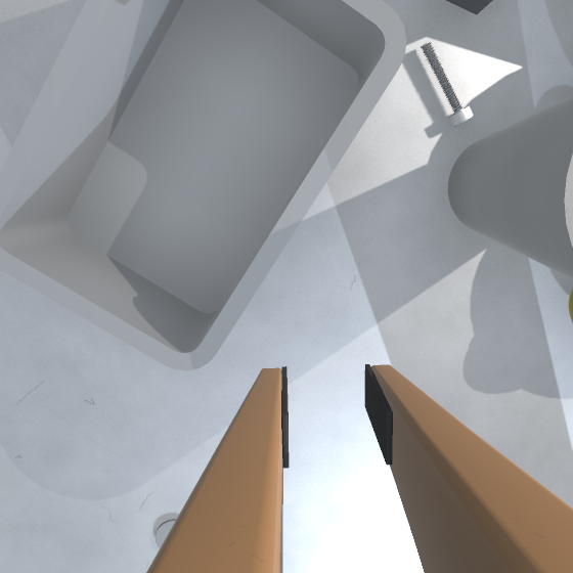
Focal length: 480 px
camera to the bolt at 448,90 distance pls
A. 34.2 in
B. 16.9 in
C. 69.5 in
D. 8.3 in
D
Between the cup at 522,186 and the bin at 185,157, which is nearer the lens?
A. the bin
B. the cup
B
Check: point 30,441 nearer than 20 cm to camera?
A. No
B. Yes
A
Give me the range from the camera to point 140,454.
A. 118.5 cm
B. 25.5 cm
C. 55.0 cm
B
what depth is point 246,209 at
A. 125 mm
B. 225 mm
B
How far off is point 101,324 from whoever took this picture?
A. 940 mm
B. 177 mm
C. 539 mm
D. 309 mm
B
